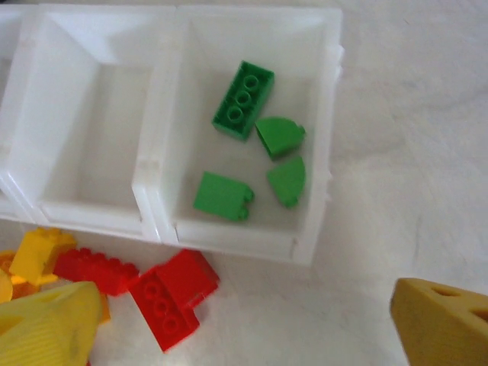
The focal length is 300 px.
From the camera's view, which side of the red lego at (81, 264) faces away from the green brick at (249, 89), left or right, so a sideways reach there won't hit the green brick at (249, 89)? Left.
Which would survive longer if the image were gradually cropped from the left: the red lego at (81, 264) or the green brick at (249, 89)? The green brick.
